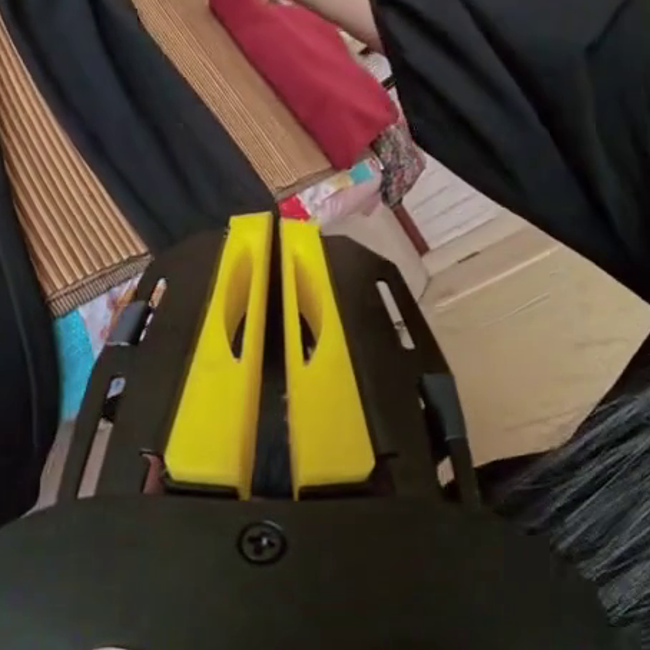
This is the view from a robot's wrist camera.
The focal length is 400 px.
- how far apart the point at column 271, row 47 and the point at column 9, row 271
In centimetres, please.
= 54.8
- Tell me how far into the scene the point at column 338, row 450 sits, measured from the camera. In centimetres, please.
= 7.2
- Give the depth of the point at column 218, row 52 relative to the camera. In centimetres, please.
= 46.9
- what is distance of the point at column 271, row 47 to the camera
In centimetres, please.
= 52.6
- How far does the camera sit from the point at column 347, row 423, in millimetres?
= 76
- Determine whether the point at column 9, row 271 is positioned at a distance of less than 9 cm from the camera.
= no
